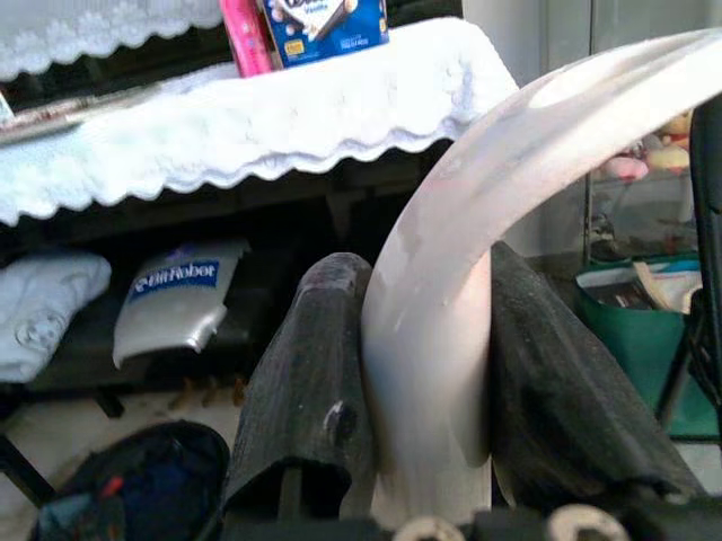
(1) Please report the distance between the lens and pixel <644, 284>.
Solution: From the lens, pixel <644, 284> is about 0.88 metres away.
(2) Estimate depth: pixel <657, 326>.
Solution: Pixel <657, 326> appears at a camera distance of 0.80 metres.
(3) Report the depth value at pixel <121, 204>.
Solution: The camera is separated from pixel <121, 204> by 0.64 metres.
